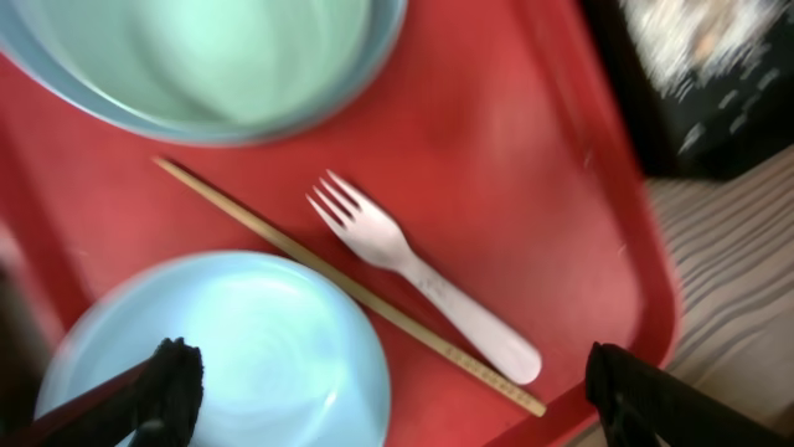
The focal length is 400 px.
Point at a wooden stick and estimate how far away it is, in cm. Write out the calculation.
Location: (354, 296)
Opposite edges: (158, 159), (542, 413)
Size in the image = sqrt((542 - 158)^2 + (413 - 159)^2) = 460 px
Real size: about 23.9 cm
Depth = focal length * real size / size in the image = 400 * 23.9 / 460 = 20.8 cm
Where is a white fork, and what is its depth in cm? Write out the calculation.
Location: (422, 279)
Opposite edges: (313, 186), (540, 371)
Size in the image = sqrt((540 - 313)^2 + (371 - 186)^2) = 293 px
Real size: about 16.0 cm
Depth = focal length * real size / size in the image = 400 * 16.0 / 293 = 21.8 cm
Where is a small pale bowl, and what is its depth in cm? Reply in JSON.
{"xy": [237, 354], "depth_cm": 19.1}
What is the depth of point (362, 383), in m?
0.18
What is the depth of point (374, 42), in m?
0.20
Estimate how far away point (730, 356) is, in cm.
27.0
